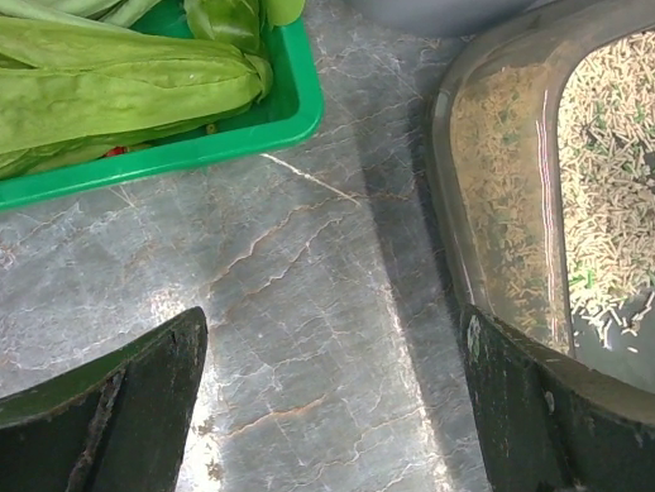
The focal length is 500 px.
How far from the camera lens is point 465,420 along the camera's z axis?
30.2cm

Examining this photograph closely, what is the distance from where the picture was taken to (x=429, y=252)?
303mm

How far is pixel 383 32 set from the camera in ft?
1.00

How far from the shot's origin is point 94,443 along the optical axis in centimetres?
8.1

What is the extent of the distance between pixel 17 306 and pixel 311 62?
7.90 inches

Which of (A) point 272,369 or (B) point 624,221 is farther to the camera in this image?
(B) point 624,221

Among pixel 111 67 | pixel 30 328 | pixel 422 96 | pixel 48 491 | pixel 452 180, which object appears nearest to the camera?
pixel 48 491

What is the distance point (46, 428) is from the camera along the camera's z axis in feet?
0.22

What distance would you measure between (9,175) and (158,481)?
0.584 feet

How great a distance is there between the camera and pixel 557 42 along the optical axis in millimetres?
203

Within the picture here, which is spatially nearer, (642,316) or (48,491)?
(48,491)

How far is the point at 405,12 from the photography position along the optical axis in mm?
280

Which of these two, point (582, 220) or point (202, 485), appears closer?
point (202, 485)

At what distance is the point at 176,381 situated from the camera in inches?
4.81

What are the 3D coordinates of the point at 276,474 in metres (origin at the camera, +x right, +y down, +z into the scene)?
(-0.030, 0.133, 0.284)

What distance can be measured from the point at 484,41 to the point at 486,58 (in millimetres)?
19

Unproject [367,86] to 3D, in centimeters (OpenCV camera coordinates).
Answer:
(2.4, -9.6, 30.1)

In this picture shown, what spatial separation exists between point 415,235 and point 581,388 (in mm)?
221

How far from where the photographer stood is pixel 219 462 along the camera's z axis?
0.916 feet

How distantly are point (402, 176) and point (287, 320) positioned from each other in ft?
0.36

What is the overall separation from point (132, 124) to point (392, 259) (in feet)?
0.53

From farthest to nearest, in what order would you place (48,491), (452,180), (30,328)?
1. (30,328)
2. (452,180)
3. (48,491)

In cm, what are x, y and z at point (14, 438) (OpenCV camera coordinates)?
(-3.9, 2.4, 6.2)
